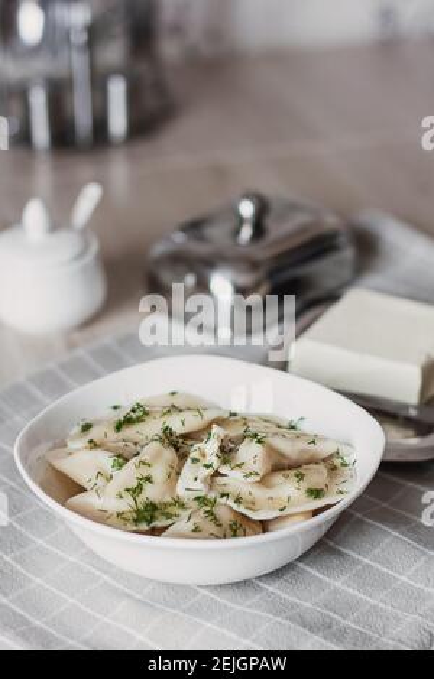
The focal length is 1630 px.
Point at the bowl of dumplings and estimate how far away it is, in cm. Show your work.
Location: (200, 465)
Edge pixels: (20, 468), (379, 463)
Span in pixels = sqrt((379 - 20)^2 + (468 - 463)^2) = 359 px
True span ≈ 17.3 cm
Depth = focal length * true span / span in pixels = 1630 * 17.3 / 359 = 78.5 cm
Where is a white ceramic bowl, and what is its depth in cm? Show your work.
Location: (229, 396)
Edge pixels: (23, 477), (382, 448)
Span in pixels = sqrt((382 - 23)^2 + (477 - 448)^2) = 360 px
True span ≈ 18.0 cm
Depth = focal length * true span / span in pixels = 1630 * 18.0 / 360 = 81.5 cm
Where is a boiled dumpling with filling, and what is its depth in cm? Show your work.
Location: (143, 425)
Edge pixels: (68, 439), (223, 413)
Span in pixels = sqrt((223 - 68)^2 + (439 - 413)^2) = 157 px
True span ≈ 7.8 cm
Depth = focal length * true span / span in pixels = 1630 * 7.8 / 157 = 81.0 cm
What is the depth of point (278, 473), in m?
0.783
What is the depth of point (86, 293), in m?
1.026
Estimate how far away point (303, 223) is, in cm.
107.4
